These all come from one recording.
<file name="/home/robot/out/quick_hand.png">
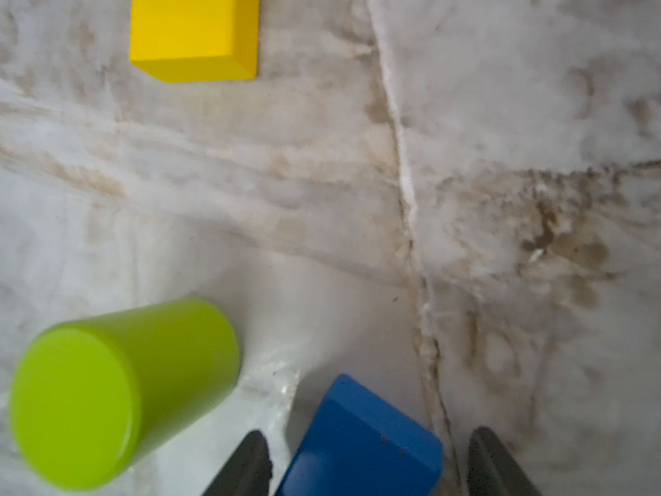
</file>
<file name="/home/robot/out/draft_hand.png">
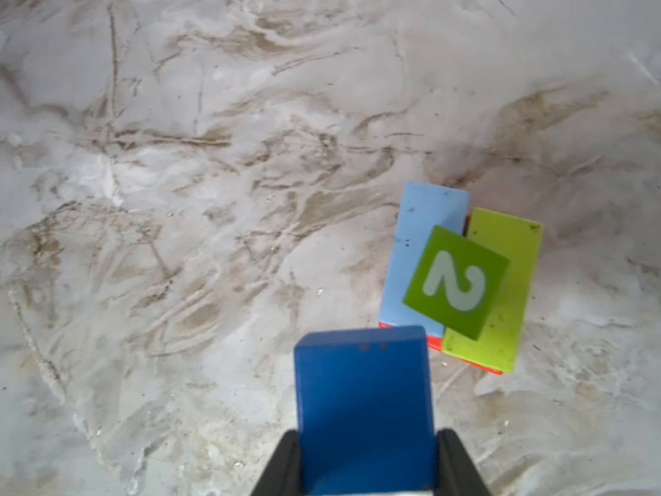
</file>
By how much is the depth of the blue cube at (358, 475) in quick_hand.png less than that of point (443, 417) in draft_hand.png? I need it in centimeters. 12.0 cm
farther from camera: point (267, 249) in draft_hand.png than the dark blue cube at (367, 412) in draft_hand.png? yes
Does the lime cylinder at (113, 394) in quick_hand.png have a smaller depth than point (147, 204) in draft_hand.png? yes
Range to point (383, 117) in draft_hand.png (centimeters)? 22.5 cm
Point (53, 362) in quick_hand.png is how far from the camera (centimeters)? 8.5 cm
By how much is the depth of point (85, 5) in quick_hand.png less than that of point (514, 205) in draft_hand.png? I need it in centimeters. 7.6 cm
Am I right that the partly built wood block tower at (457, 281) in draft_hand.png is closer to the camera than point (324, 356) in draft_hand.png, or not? no
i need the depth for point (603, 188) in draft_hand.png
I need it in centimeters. 19.5 cm
